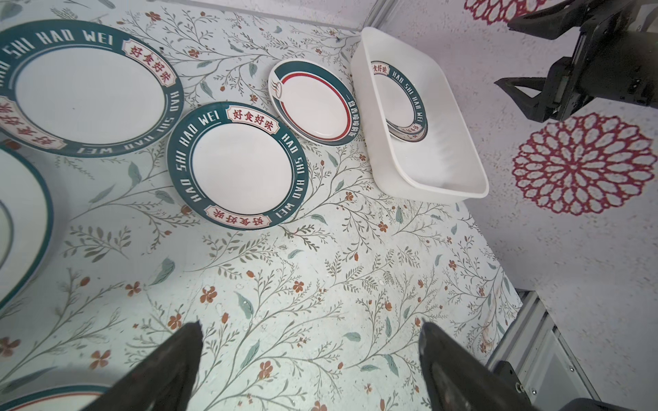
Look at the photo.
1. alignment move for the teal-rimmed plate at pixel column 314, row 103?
Right 0.1 in and up 2.0 in.
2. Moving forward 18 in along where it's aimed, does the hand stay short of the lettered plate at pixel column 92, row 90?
No.
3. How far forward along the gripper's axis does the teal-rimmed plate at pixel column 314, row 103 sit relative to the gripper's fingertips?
~15.4 in.
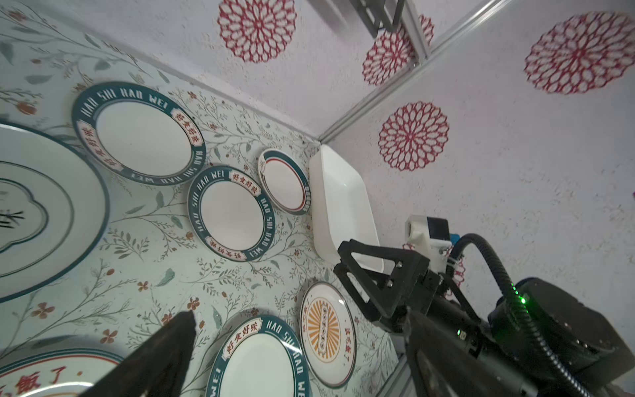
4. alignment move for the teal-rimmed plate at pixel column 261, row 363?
Left 2.5 in and down 11.3 in.
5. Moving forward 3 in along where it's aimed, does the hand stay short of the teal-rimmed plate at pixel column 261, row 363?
Yes.
